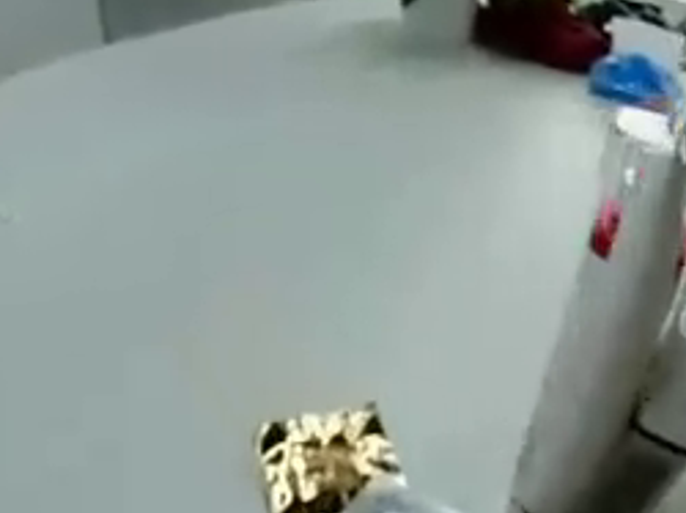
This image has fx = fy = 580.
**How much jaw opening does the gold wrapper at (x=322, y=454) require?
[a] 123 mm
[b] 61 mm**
b

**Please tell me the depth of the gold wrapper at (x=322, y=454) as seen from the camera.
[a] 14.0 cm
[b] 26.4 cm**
b

